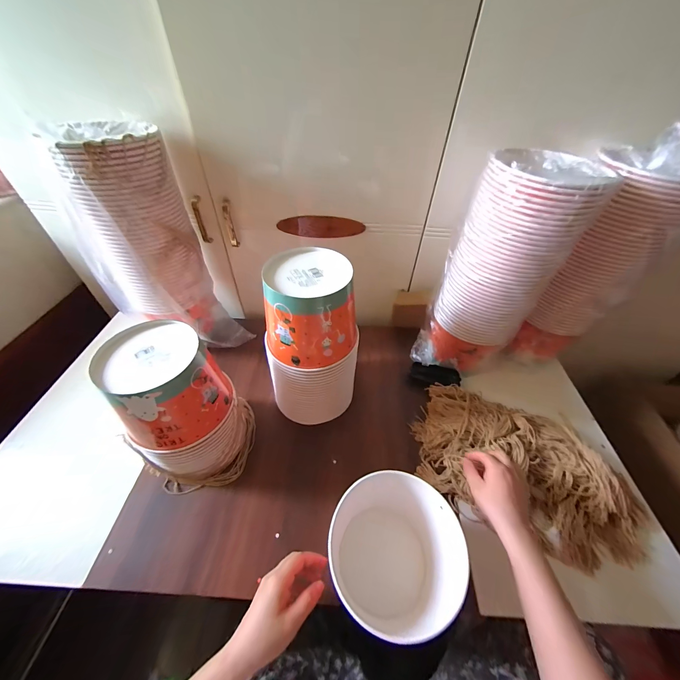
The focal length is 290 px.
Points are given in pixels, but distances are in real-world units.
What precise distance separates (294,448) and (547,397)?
589 mm

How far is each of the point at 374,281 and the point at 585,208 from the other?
0.65 m

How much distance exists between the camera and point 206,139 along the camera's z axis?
0.58 m

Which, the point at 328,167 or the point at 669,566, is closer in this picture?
the point at 669,566

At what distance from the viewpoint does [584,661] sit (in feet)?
0.91

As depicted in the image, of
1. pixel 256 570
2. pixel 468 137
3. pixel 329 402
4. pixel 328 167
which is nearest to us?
pixel 256 570

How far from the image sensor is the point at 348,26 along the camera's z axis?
690 mm

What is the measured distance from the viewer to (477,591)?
424 mm

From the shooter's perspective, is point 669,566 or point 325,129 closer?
point 669,566

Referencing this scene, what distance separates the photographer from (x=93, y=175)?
0.44m

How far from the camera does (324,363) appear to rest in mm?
452

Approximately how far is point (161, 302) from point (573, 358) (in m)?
1.28

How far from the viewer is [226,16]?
1.761 ft

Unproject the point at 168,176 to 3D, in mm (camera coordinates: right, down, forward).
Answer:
(-307, -293, 511)

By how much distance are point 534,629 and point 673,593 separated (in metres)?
0.33

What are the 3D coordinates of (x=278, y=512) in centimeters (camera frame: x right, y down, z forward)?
(-10.2, 29.0, 47.8)

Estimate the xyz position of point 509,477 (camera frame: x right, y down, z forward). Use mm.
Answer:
(232, 189, 390)

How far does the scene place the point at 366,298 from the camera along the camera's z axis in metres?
1.03

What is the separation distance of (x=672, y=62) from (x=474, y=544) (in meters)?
0.93

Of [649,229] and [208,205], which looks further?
[208,205]

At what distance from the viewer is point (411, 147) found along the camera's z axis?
88.6cm

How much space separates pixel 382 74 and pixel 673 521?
1426mm

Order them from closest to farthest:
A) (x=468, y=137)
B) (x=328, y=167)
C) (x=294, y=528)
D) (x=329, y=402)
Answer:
(x=294, y=528) → (x=329, y=402) → (x=468, y=137) → (x=328, y=167)
